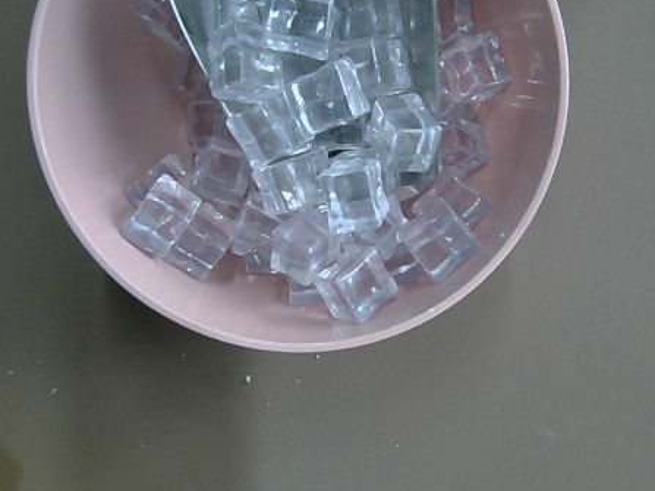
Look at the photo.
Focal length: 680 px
Estimate how far the pink ice bowl @ 73,189 lies from point 452,173 in the physical scene. Tell me briefly. Answer: Roughly 15.9 centimeters in a straight line.
What's the depth to the pink ice bowl @ 73,189? Tell me briefly. Answer: Around 26.2 centimeters.
How far does point 452,173 lie from the point of view of this shot? Tell me briefly. Answer: About 30.5 centimeters.
depth of point 443,120
Tell me briefly. Answer: Approximately 30.1 centimeters.
Estimate the camera's range to point 283,482. Answer in a sentence. Answer: Its depth is about 35.1 centimeters.
Could you estimate how far point 110,10 is from the camera? Tell me briefly. Answer: About 28.4 centimeters from the camera.
Depth reading at point 170,314? Answer in a sentence. Answer: I'd say 25.4 centimeters.
How far from the camera would you say point 537,351 is? Tell me briefly. Answer: 34.8 centimeters from the camera.
